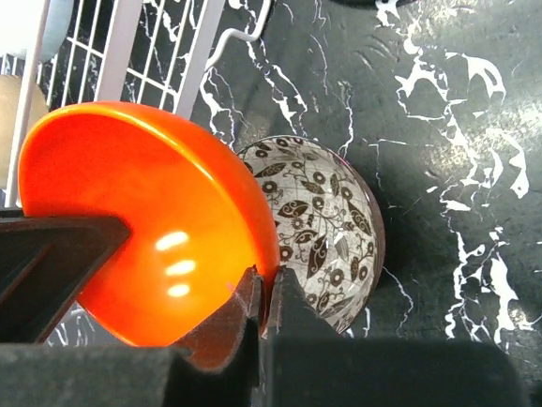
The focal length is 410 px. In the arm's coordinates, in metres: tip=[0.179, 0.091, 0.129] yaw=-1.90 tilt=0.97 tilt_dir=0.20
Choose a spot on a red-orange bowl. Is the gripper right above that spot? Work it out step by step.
Red-orange bowl: pixel (117, 159)
Spot straight below the gripper: (377, 248)
Offset right in the image ≈ -0.065 m
Offset up in the image ≈ 0.044 m
Image right, in the arm's axes = (cos(yaw), sin(yaw)) = (cos(-1.90), sin(-1.90)) = (-0.323, -0.946)
Image up, in the arm's axes = (-sin(yaw), cos(yaw)) = (0.946, -0.323)
Move = offset right × image right + offset up × image up = -0.065 × (-0.323, -0.946) + 0.044 × (0.946, -0.323) = (0.063, 0.047) m
Target = tip + move = (0.179, 0.091) + (0.063, 0.047) = (0.242, 0.138) m
Distance to move = √(0.063² + 0.047²) = 0.079 m
Lined up (within 0.02 m)? 0.079 ≥ 0.02, so no
